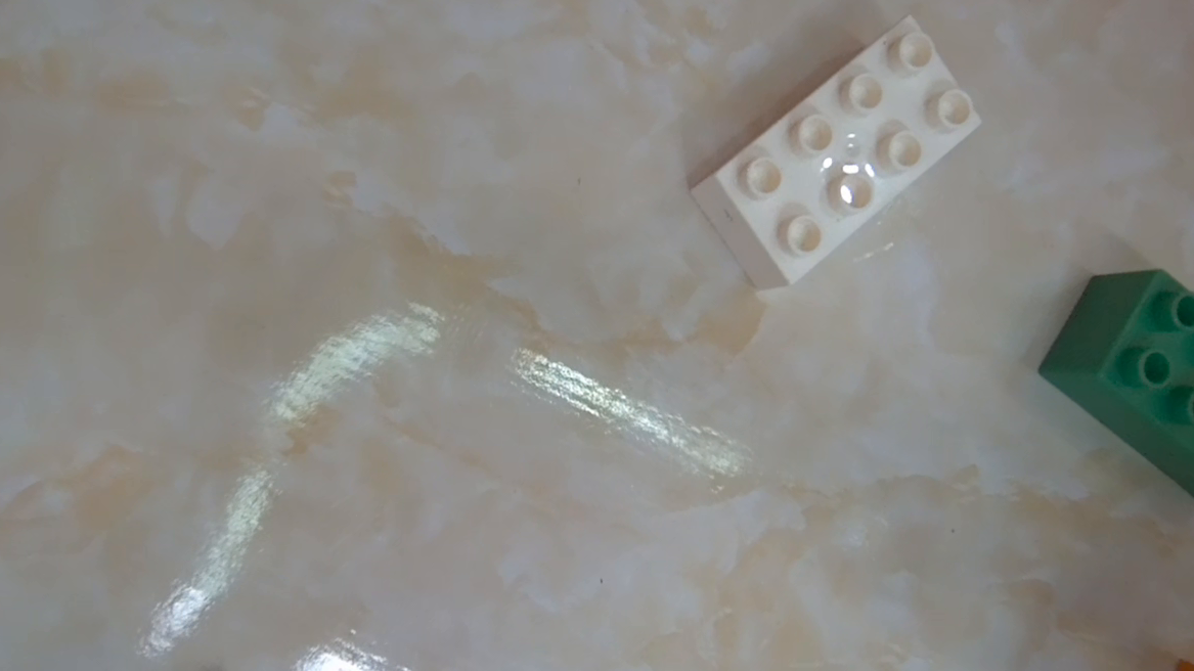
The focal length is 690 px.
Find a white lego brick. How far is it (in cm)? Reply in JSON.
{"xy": [889, 116], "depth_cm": 16.9}
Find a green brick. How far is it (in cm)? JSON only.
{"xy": [1148, 358], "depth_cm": 17.4}
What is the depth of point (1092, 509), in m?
0.192
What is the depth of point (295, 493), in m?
0.171
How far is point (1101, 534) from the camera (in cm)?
19.2
